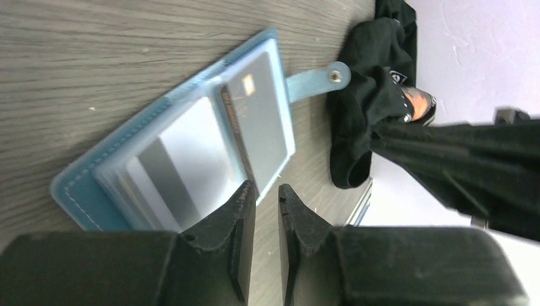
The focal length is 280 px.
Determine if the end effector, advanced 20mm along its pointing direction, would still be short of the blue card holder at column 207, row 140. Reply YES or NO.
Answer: NO.
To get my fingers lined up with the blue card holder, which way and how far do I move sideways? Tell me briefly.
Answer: 28mm left or so.
